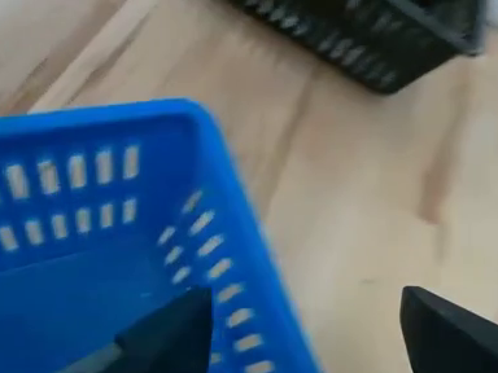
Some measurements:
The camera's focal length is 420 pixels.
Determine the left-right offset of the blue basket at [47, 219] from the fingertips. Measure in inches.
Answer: Left: 3.1 inches.
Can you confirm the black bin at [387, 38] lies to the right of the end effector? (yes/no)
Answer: Yes.
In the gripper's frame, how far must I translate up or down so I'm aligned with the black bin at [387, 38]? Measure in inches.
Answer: Up: 2.9 inches.
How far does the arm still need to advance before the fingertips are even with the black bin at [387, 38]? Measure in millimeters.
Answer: 114 millimeters.
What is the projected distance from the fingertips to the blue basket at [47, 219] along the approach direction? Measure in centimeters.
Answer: 2.1 centimeters.
